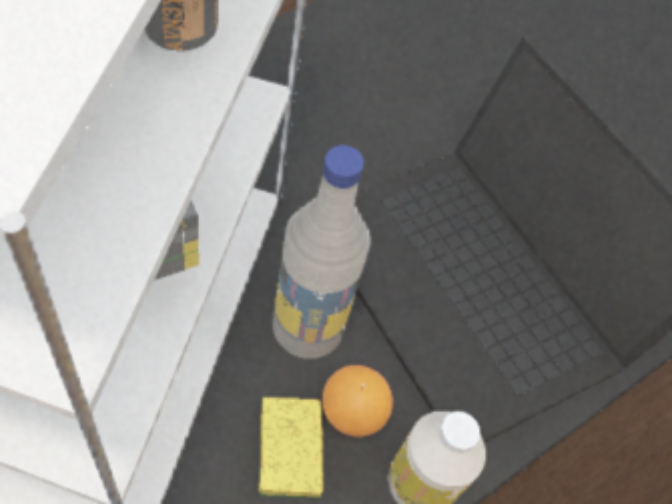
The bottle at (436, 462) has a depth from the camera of 72.7 centimeters.
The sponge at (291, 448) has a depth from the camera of 81.4 centimeters.
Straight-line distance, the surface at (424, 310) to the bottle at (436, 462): 22.7 centimeters.
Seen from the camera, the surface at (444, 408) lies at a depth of 87.1 centimeters.
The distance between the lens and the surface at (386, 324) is 90.9 centimeters.
